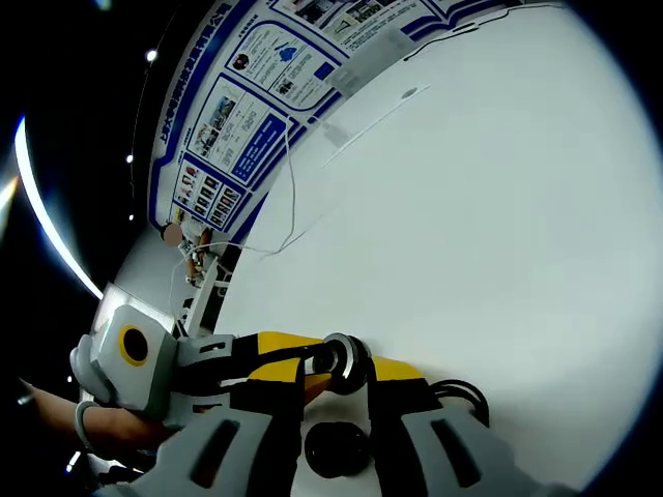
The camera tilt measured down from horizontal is 28°.
